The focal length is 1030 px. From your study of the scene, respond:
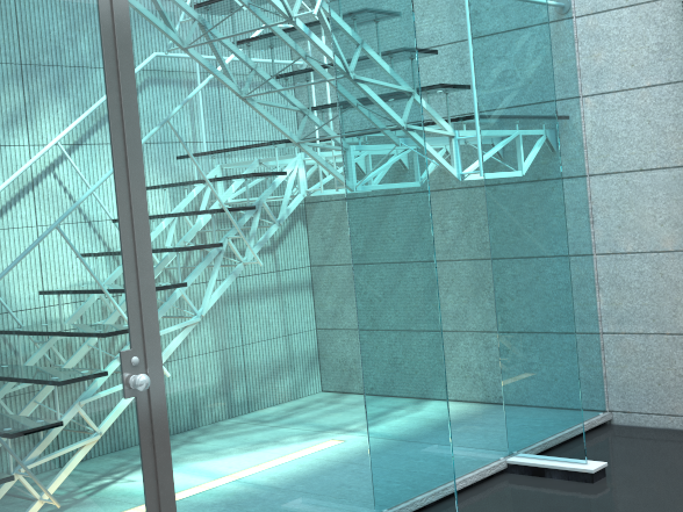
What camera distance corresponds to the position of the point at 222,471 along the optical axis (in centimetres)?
334

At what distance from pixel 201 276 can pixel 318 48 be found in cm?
102

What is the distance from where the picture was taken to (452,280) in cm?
434

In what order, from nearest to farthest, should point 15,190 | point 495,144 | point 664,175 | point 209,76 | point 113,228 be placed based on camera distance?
1. point 15,190
2. point 113,228
3. point 209,76
4. point 495,144
5. point 664,175

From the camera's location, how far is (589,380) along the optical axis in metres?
5.20

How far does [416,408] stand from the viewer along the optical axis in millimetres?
3726

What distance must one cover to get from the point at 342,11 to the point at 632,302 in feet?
7.60

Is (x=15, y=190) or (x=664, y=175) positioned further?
(x=664, y=175)

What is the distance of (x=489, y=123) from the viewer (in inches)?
177

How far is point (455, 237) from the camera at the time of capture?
14.3ft

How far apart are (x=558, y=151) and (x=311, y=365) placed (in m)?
1.45

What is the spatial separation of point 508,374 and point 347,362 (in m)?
1.04

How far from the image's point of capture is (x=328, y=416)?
373 centimetres

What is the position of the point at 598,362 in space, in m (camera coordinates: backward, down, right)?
(-5.28, 0.54, 1.31)

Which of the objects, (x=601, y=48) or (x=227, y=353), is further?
(x=601, y=48)

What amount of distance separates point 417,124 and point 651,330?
215cm

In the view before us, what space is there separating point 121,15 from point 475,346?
7.08 ft

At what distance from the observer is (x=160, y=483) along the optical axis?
314cm

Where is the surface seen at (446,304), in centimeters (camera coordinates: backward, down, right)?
(-430, 20, 44)

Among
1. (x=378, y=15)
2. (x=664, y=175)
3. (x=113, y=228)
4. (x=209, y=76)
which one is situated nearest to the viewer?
(x=113, y=228)

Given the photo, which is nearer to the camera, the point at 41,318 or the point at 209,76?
the point at 41,318

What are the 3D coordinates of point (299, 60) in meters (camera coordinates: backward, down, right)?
(-3.68, -0.70, -0.15)

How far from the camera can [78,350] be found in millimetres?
2942
